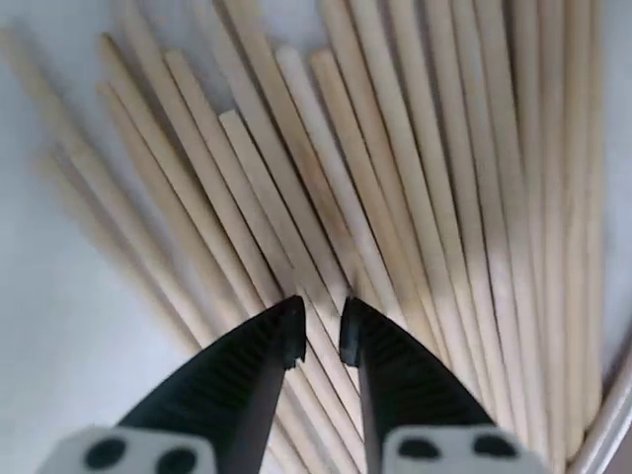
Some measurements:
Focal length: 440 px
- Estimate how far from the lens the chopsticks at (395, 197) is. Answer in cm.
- About 13.0 centimeters
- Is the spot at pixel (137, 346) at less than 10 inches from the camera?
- Yes
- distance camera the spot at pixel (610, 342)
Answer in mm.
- About 167 millimeters
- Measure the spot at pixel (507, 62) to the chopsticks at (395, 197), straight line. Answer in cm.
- About 4.6 centimeters
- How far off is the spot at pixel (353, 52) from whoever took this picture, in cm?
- About 11.2 centimeters
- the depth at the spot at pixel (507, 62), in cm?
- About 11.7 centimeters
